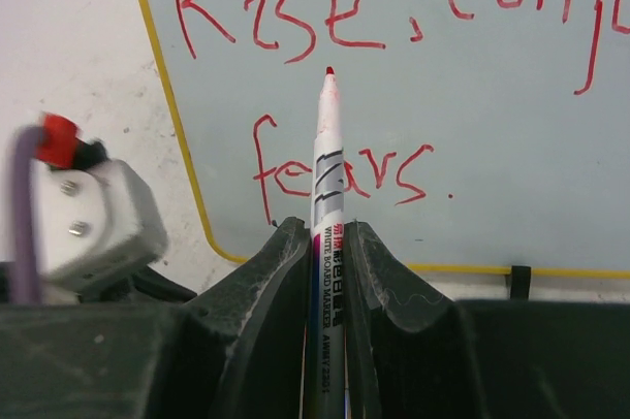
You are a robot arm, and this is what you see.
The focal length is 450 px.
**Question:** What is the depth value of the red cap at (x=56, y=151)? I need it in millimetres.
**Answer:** 175 mm or so.

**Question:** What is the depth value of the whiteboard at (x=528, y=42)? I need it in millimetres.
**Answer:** 256 mm or so.

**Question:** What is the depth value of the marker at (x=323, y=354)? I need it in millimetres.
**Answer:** 106 mm or so.

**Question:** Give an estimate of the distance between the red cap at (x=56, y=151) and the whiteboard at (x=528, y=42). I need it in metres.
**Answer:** Roughly 0.244 m.

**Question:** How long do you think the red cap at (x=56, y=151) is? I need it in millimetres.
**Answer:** It measures roughly 19 mm.

